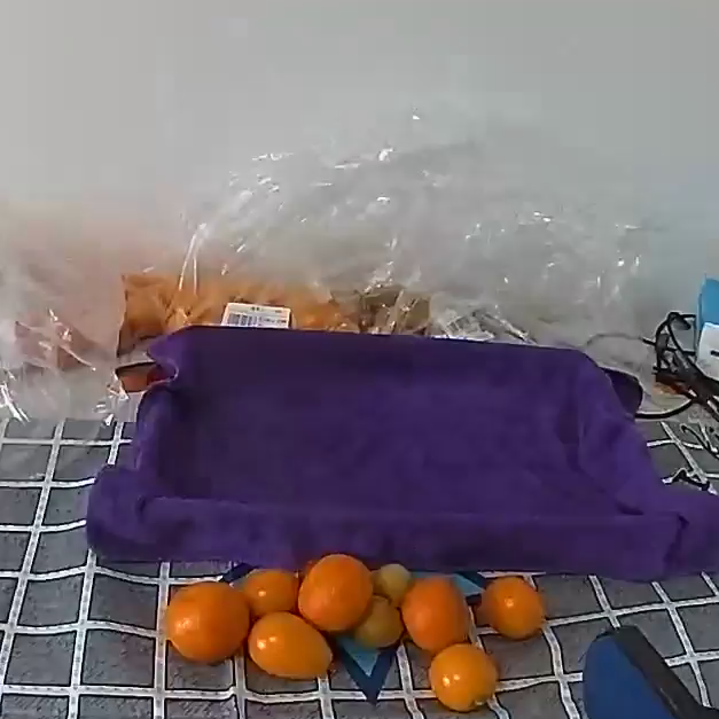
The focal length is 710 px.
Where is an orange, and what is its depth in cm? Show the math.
Position in the image: (203, 618)
Edge pixels: (163, 622), (250, 622)
Apparent size = 250 - 163 = 87 px
Real size: about 4.3 cm
Distance from the camera = focal length * real size / apparent size = 710 * 4.3 / 87 = 35.1 cm
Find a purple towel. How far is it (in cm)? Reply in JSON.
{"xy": [280, 447], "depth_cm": 48.4}
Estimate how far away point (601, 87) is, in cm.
58.2
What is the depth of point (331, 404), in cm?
52.6
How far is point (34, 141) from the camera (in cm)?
57.9
